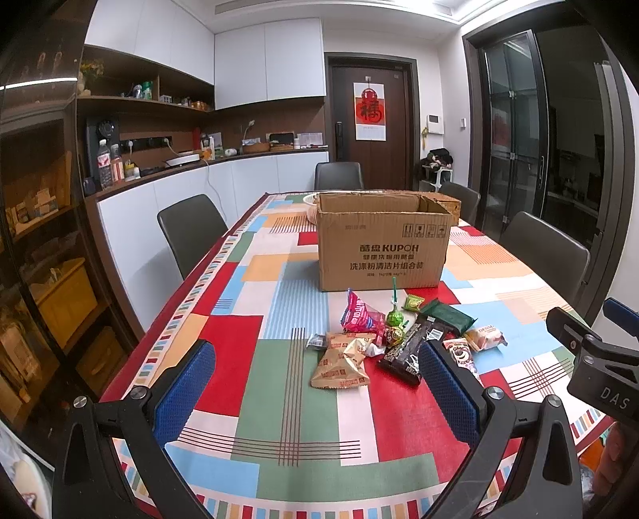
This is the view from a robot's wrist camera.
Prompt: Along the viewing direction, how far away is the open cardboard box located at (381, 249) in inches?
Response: 15.7 inches

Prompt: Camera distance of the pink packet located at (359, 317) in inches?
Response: 11.9 inches

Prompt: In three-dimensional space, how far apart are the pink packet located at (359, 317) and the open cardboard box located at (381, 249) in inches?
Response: 5.7 inches

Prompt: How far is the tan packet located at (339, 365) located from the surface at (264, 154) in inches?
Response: 84.2 inches

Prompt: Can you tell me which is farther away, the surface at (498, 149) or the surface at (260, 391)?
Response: the surface at (498, 149)

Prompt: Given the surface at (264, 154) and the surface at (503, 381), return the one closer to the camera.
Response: the surface at (503, 381)

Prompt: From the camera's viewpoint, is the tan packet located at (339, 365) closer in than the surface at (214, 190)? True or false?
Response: true

